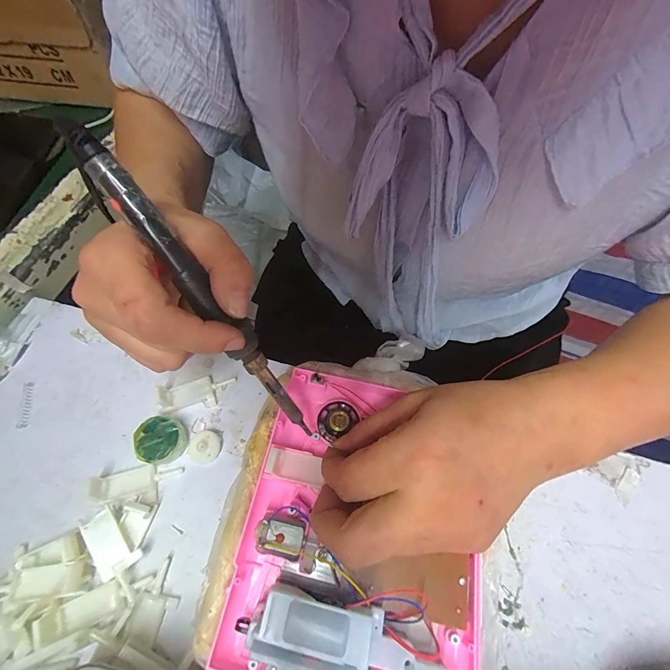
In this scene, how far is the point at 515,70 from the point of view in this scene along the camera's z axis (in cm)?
16.2

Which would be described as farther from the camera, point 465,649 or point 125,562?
point 125,562

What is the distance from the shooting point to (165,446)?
0.789ft

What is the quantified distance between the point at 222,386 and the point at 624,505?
30.9cm

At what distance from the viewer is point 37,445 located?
0.832 feet

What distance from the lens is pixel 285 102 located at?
0.716ft

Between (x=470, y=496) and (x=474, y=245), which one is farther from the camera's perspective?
(x=474, y=245)

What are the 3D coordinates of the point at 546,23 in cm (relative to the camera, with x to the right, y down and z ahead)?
(9.1, -13.3, 14.7)

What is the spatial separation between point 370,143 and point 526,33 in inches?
3.15

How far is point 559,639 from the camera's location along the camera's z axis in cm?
21.0

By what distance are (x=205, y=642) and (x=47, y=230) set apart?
1.234 ft

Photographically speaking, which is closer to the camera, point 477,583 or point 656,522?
point 477,583

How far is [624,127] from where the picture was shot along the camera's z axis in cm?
16.5

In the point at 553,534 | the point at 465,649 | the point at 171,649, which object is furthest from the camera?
the point at 553,534

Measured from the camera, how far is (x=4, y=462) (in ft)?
0.809

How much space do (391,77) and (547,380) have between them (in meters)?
0.184

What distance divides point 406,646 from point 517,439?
0.113 meters

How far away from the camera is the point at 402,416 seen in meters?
0.195

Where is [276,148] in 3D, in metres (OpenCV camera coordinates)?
(-0.045, -0.142, 0.261)

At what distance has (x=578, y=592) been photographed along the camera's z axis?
0.221 metres

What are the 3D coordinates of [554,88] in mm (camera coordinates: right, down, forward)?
(102, -114, 159)

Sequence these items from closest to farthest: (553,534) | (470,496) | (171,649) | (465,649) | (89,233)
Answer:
1. (470,496)
2. (465,649)
3. (171,649)
4. (553,534)
5. (89,233)

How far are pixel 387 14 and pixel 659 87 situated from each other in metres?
0.126
